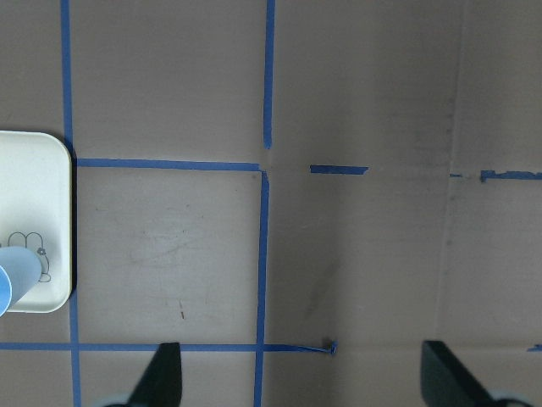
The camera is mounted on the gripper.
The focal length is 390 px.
Question: Is the cup seen at (x=19, y=262) rightward of where the gripper currently is?
[1] Yes [2] No
Answer: [2] No

Question: Measured only along the gripper's pointing direction, how far away from the fingertips is the cup seen at (x=19, y=262)?
[1] 0.161 metres [2] 0.490 metres [3] 0.855 metres [4] 0.281 metres
Answer: [4] 0.281 metres

